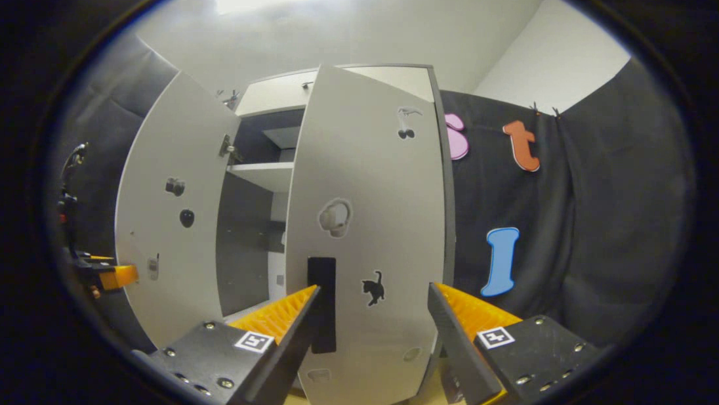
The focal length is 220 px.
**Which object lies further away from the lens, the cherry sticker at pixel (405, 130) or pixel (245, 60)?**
Pixel (245, 60)

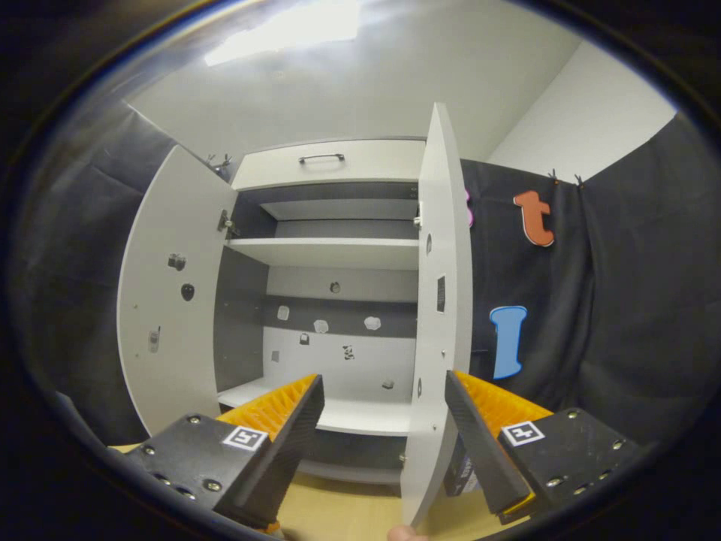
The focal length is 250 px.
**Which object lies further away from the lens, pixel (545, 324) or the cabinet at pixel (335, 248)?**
Pixel (545, 324)

